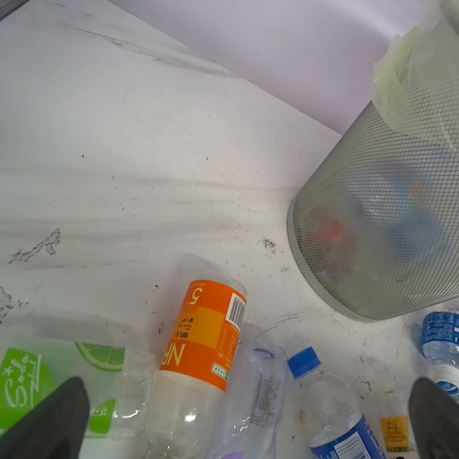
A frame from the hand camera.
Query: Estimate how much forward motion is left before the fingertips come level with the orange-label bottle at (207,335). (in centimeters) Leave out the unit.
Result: 13.1
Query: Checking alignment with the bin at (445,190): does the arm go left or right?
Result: right
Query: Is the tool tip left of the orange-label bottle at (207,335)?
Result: no
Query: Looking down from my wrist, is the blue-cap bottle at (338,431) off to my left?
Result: no
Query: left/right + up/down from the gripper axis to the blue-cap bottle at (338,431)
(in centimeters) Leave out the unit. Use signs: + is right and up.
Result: 7.6, -20.0
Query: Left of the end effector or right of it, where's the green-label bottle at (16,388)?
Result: left
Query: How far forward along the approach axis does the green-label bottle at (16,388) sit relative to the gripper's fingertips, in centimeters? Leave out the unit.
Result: 6.7
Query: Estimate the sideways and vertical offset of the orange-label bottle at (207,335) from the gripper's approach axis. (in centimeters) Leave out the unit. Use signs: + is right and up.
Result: -3.8, -11.4
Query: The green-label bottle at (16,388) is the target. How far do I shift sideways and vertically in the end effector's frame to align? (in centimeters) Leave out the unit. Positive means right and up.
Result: -14.4, -8.8
